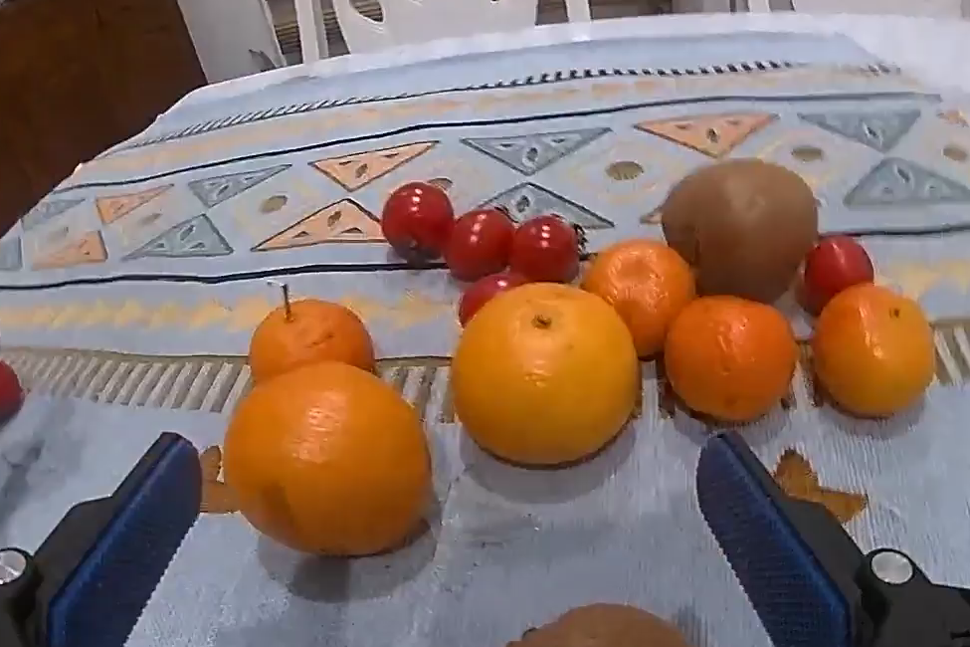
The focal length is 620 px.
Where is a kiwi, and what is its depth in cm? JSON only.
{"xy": [742, 223], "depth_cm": 19.7}
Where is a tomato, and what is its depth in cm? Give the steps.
Pixel: (543, 254)
Endpoints: (511, 244), (580, 252)
Size in the image = sqrt((580 - 511)^2 + (252 - 244)^2) = 69 px
Real size: about 2.8 cm
Depth = focal length * real size / size in the image = 620 * 2.8 / 69 = 25.2 cm
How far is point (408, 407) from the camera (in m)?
0.164
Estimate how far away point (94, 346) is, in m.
0.280
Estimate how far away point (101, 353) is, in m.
0.273
